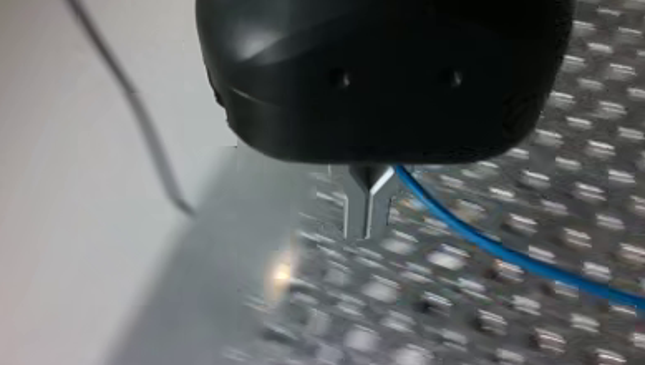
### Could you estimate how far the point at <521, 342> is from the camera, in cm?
17.7 centimetres

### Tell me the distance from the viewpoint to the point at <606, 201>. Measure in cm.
19.4 centimetres

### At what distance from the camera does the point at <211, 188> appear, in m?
0.230 metres

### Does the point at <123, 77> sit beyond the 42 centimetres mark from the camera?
no

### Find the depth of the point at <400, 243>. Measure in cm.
20.1 centimetres

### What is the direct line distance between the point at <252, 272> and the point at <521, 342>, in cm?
10.6 centimetres

